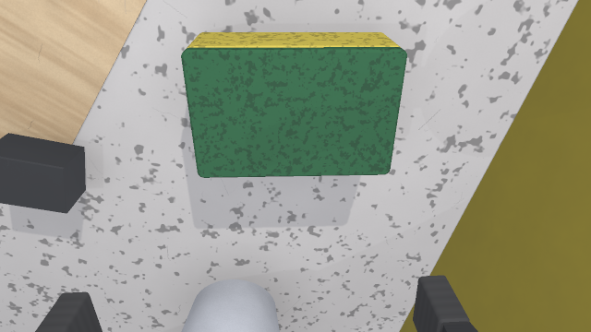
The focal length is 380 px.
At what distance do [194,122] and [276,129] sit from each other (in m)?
0.04

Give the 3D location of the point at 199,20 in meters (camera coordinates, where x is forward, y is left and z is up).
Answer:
(0.182, 0.046, 0.069)

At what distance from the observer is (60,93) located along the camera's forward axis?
196 millimetres

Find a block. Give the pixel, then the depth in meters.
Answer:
(41, 173), 0.191 meters

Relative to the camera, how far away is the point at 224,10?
18.0 cm

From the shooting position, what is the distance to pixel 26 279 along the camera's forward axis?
10.20 inches

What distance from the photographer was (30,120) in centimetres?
20.2

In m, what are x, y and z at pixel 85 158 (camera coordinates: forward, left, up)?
(0.215, 0.119, 0.004)

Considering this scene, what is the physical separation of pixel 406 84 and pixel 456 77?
0.087ft

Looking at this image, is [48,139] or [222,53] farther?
[48,139]

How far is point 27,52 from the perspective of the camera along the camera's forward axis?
7.27 inches

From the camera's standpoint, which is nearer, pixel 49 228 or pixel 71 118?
pixel 71 118

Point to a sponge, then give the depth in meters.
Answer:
[293, 102], 0.163 meters

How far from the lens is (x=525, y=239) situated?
19.95 inches

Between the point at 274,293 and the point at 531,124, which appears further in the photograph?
the point at 531,124

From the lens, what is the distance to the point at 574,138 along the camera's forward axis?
458 mm

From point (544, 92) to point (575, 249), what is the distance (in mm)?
214

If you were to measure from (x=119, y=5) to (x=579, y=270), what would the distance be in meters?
0.51

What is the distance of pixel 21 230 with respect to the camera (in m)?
0.24
